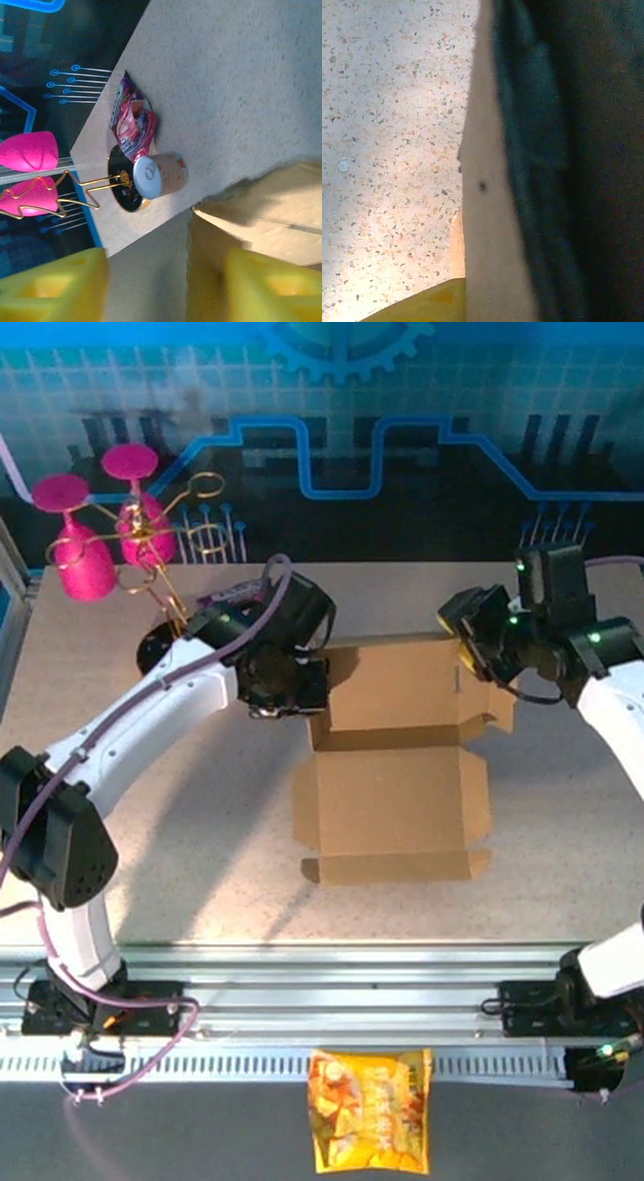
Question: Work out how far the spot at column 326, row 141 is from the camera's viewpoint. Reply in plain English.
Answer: Seen from the camera, the spot at column 326, row 141 lies at a depth of 9.7 inches.

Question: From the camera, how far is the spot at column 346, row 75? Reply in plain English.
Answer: From the lens, the spot at column 346, row 75 is about 9.7 inches away.

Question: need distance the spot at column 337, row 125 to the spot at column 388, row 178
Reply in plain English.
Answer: The vector from the spot at column 337, row 125 to the spot at column 388, row 178 has a length of 2.0 inches.

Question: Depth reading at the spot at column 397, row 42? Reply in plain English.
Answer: The distance from the camera to the spot at column 397, row 42 is 9.9 inches.

